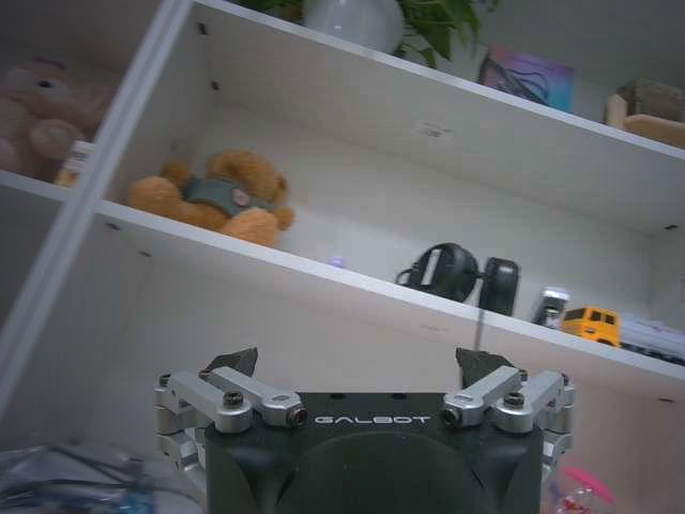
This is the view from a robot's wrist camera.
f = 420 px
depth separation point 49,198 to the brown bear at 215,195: 13.7cm
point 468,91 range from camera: 62.2cm
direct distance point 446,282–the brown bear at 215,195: 36.0cm
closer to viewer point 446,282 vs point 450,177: point 446,282
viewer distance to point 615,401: 76.5cm
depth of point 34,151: 60.6cm
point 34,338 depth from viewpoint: 46.7cm
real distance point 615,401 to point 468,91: 62.0cm
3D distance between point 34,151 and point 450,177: 71.3cm
